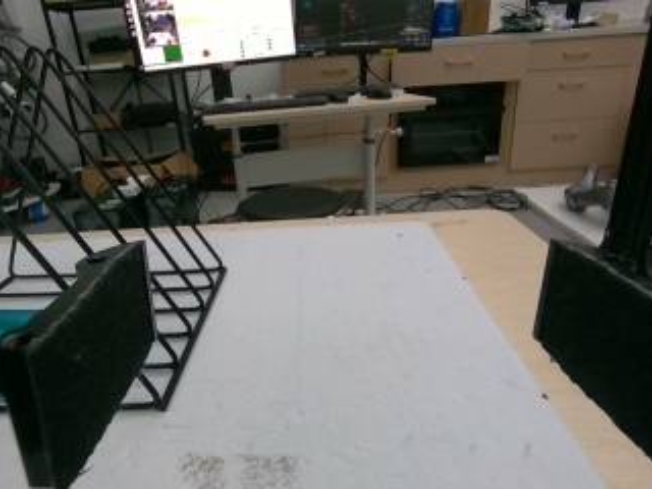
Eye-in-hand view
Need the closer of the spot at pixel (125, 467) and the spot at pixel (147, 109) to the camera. the spot at pixel (125, 467)
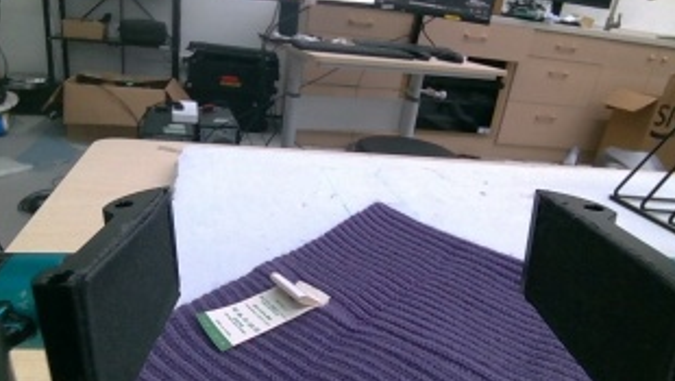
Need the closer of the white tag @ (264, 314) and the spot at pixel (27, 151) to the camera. the white tag @ (264, 314)
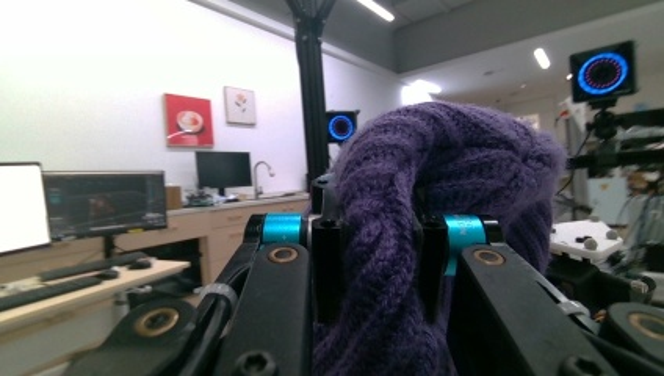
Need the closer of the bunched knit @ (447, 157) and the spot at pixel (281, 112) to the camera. the bunched knit @ (447, 157)
